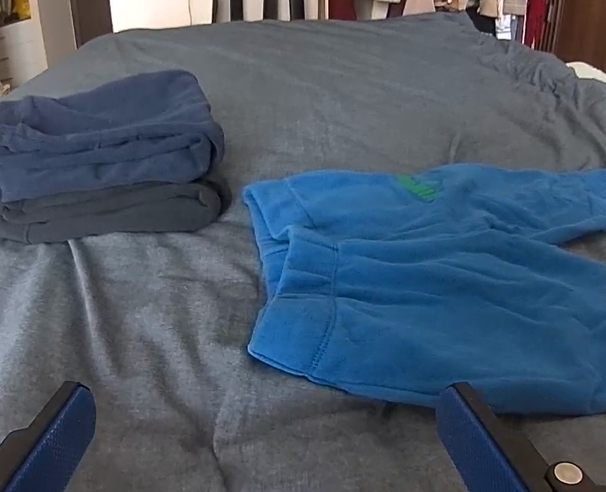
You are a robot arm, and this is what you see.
<question>How long would a straight line from the bright blue pants located at (497, 281) to the grey bed cover located at (149, 322) be?</question>
<answer>26.2 centimetres.</answer>
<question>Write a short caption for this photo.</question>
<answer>Folding clothes on a bed</answer>
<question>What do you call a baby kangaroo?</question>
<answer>A joey</answer>
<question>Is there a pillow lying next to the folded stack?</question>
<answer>No, there is no pillow next to the stack.</answer>
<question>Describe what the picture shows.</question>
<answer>A gripper with two blue fingers is over a grey bed, where a bright blue garment is laid out beside a stack of folded dark clothes.</answer>
